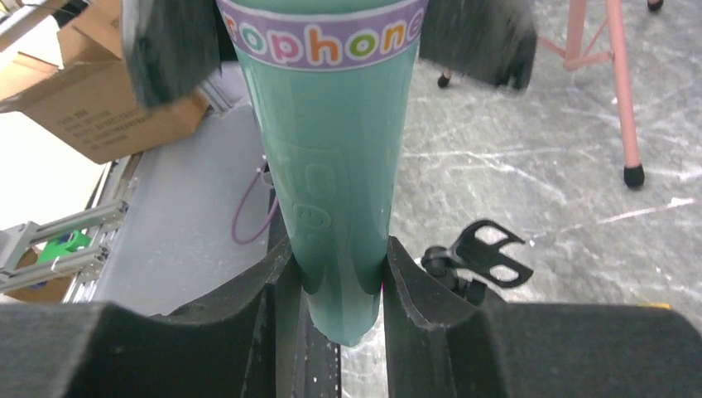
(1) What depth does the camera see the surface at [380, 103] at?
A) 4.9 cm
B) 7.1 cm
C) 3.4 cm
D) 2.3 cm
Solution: B
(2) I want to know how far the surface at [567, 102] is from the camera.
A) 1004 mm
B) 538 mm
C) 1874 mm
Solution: B
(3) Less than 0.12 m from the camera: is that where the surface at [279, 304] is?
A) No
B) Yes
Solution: B
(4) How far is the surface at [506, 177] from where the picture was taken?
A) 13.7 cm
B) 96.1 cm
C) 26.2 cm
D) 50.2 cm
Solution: D
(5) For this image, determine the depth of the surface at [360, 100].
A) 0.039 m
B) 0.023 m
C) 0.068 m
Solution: C
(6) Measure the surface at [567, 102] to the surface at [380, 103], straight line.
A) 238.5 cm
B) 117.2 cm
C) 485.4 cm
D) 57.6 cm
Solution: D
